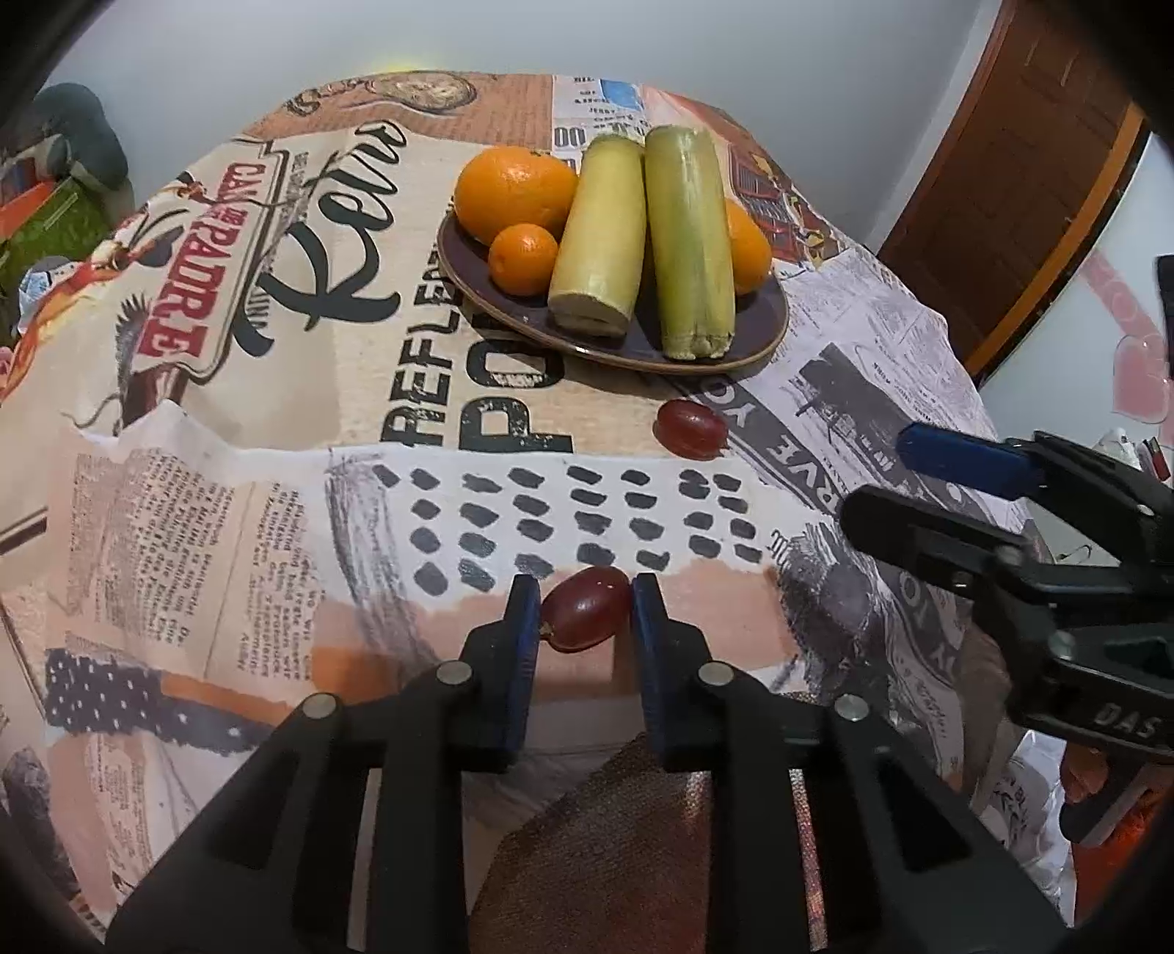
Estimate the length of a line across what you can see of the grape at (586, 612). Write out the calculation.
Actual size ≈ 2.1 cm
Edge pixels: (569, 577), (602, 643)
Size in the image = √((602 − 569)² + (643 − 577)²) = 74 px
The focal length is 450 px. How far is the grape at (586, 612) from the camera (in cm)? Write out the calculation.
Distance = focal length × actual size / size in the image = 450 × 2.1 / 74 = 12.8 cm
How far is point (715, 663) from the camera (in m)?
0.08
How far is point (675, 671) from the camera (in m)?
0.08
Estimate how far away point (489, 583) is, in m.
0.13
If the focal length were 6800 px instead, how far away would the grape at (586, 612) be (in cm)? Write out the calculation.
Distance = focal length × actual size / size in the image = 6800 × 2.1 / 74 = 193.0 cm
